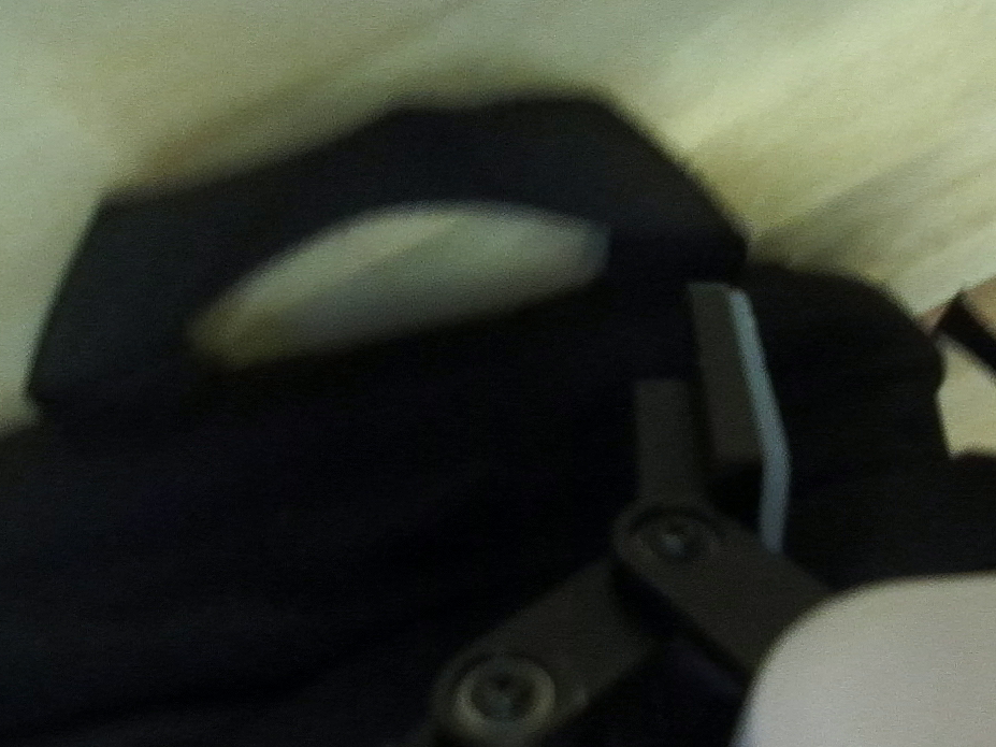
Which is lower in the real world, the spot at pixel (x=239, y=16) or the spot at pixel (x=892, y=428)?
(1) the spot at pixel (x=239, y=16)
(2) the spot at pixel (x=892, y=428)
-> 1
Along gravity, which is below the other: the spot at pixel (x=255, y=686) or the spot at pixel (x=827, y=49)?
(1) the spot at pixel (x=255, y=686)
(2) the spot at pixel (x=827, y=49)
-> 2
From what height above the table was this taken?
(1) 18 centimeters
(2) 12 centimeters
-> 2
